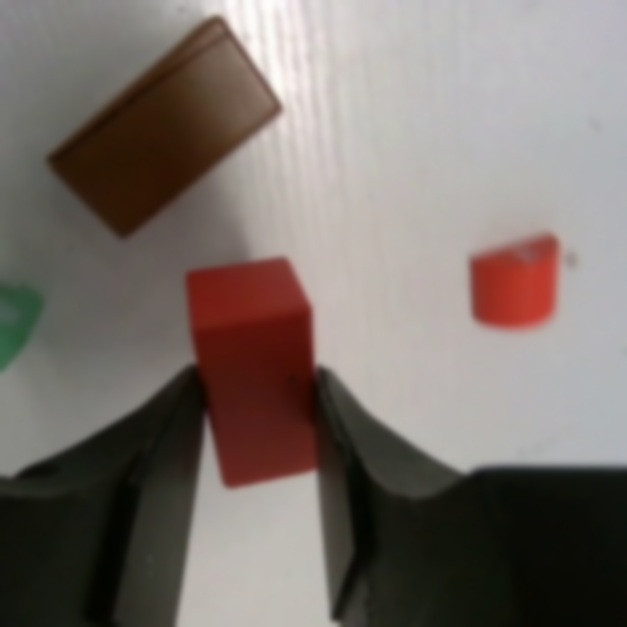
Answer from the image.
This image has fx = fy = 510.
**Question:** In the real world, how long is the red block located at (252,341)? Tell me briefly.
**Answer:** From one end to the other, the red block located at (252,341) is roughly 2.6 inches.

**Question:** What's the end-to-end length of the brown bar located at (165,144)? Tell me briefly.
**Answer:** From one end to the other, the brown bar located at (165,144) is roughly 2.3 inches.

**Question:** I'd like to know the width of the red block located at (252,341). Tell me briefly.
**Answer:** To fit around the red block located at (252,341), the fingers should spread 1.1 inches.

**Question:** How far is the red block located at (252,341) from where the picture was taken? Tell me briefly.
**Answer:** The red block located at (252,341) lies at roughly 4.9 inches from the camera.

